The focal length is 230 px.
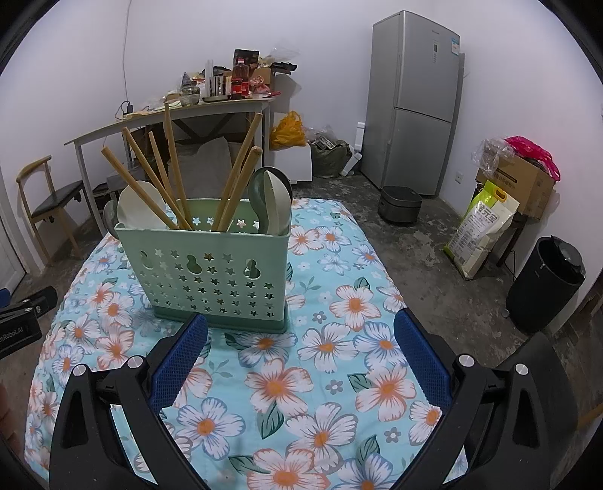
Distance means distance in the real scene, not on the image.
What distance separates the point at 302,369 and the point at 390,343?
110 mm

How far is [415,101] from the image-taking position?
1356 millimetres

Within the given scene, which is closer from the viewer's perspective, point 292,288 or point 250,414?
point 250,414

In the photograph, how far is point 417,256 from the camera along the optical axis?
1.212 m

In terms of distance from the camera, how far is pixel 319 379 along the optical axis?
0.720 ft

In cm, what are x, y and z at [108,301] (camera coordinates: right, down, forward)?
(-27.8, 7.6, 24.8)

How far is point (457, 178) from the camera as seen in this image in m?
1.656

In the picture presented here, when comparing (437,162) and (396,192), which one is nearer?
(396,192)

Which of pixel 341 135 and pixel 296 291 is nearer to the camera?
pixel 296 291

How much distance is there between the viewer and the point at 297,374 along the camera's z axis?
22.4 centimetres

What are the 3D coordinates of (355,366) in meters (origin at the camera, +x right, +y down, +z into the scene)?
(0.063, 0.131, 0.231)

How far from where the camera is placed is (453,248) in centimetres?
116.5

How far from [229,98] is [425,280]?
150.6 cm

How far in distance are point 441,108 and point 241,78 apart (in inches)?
61.46

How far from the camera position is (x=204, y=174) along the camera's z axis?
140.4cm

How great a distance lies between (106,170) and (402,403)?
8.083 ft

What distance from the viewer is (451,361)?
65 mm

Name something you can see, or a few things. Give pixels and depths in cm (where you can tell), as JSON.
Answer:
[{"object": "black bin", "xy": [550, 283]}, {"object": "grey fridge", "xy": [415, 102], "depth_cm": 136.1}, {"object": "rice bag", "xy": [482, 230], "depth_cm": 94.9}]
